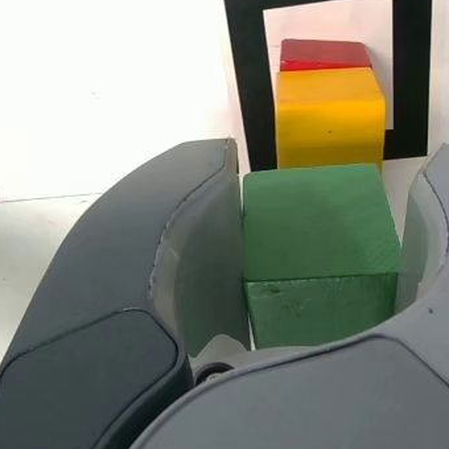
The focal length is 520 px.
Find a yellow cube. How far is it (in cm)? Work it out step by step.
Pixel: (330, 110)
Endpoints: (276, 118), (385, 117)
Span in pixels = √((385 − 276)² + (118 − 117)²) = 109 px
Real span ≈ 4.1 cm
Distance from the camera = focal length × real span / span in pixels = 520 × 4.1 / 109 = 19.6 cm
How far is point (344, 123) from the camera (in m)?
0.195
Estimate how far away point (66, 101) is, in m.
0.283
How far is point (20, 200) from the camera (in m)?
0.320
